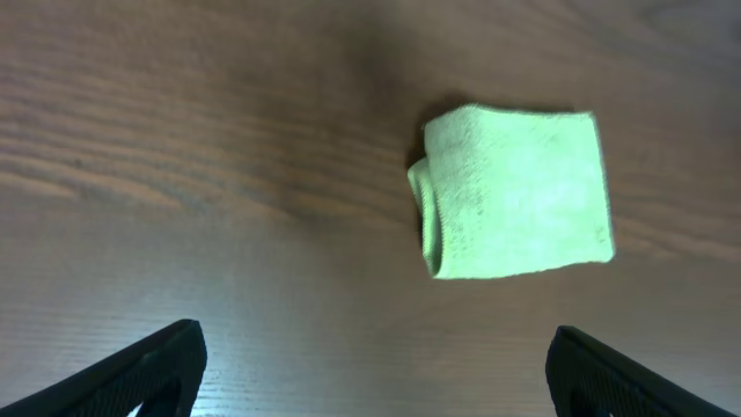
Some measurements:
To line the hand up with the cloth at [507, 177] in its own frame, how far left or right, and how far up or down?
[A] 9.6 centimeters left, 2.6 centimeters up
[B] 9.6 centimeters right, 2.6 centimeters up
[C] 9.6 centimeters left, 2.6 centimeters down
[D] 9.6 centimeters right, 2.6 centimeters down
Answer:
[D] 9.6 centimeters right, 2.6 centimeters down
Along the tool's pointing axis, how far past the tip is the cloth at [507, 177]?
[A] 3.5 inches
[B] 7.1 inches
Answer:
[B] 7.1 inches
